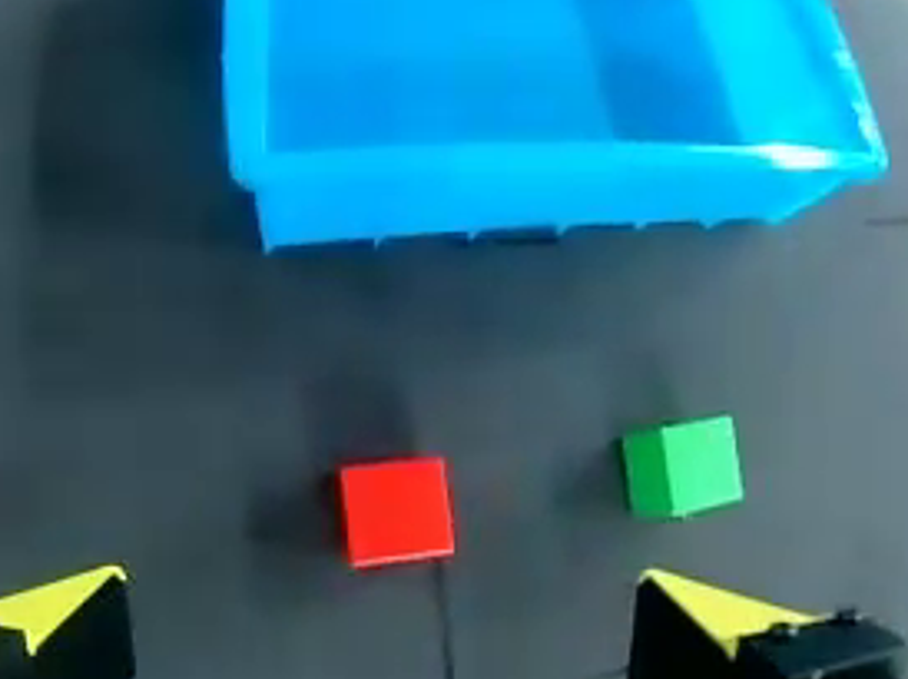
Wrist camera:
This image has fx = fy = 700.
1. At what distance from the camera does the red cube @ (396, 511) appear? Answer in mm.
195
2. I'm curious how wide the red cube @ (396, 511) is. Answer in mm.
34
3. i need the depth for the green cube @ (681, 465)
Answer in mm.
208
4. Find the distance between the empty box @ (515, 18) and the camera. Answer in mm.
273
